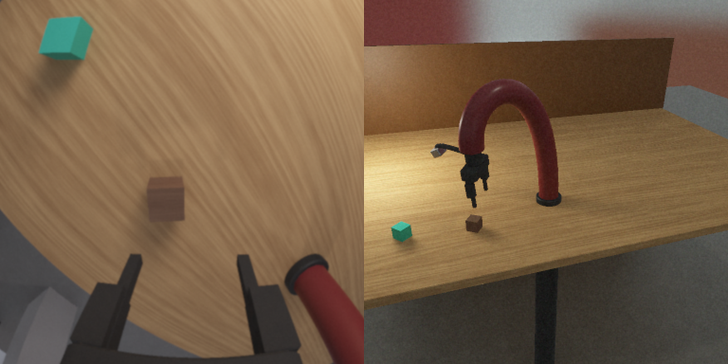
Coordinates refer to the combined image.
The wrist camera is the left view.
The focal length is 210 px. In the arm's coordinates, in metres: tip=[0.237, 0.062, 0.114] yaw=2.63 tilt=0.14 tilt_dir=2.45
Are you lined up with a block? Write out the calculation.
Block: pixel (165, 198)
Spot straight below the gripper: (181, 205)
Offset right in the image ≈ -0.016 m
Offset up in the image ≈ 0.027 m
Image right, in the arm's axes = (cos(yaw), sin(yaw)) = (cos(2.63), sin(2.63)) = (-0.872, 0.490)
Image up, in the arm's axes = (-sin(yaw), cos(yaw)) = (-0.490, -0.872)
Move = offset right × image right + offset up × image up = -0.016 × (-0.872, 0.490) + 0.027 × (-0.490, -0.872) = (0.001, -0.031) m
New position = tip + move = (0.237, 0.062) + (0.001, -0.031) = (0.238, 0.031) m
Length of the move = √(0.001² + (-0.031)²) = 0.031 m
Lined up (within 0.02 m)? 0.031 ≥ 0.02, so no
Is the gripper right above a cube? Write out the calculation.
Cube: pixel (66, 38)
Spot straight below the gripper: (181, 205)
Offset right in the image ≈ -0.108 m
Offset up in the image ≈ 0.198 m
Image right, in the arm's axes = (cos(yaw), sin(yaw)) = (cos(2.63), sin(2.63)) = (-0.872, 0.490)
Image up, in the arm's axes = (-sin(yaw), cos(yaw)) = (-0.490, -0.872)
Move = offset right × image right + offset up × image up = -0.108 × (-0.872, 0.490) + 0.198 × (-0.490, -0.872) = (-0.003, -0.226) m
New position = tip + move = (0.237, 0.062) + (-0.003, -0.226) = (0.234, -0.164) m
Length of the move = √((-0.003)² + (-0.226)²) = 0.226 m
Lined up (within 0.02 m)? 0.226 ≥ 0.02, so no
